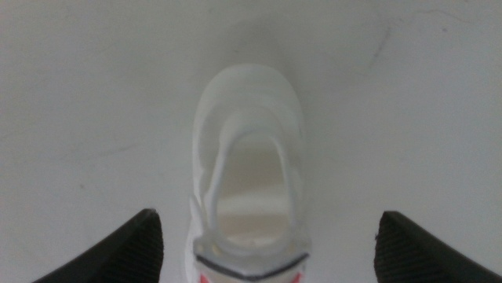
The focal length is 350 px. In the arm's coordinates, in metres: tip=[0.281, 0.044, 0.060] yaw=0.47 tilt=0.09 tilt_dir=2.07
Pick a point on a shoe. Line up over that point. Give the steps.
Shoe: at (250, 170)
Going straight down, the gripper lands at: (266, 185)
Error right in the image ≈ -0.007 m
Error up in the image ≈ 0.007 m
Image right, in the arm's axes = (cos(yaw), sin(yaw)) = (cos(0.47), sin(0.47)) = (0.892, 0.453)
Image up, in the arm's axes = (-sin(yaw), cos(yaw)) = (-0.453, 0.892)
Move = error right × image right + error up × image up = -0.007 × (0.892, 0.453) + 0.007 × (-0.453, 0.892) = (-0.009, 0.003) m
Goal = tip + move = (0.281, 0.044) + (-0.009, 0.003) = (0.272, 0.047) m
Length of the move = √((-0.009)² + 0.003²) = 0.009 m
Lined up before moving (within 0.02 m)? 0.009 < 0.02, so yes
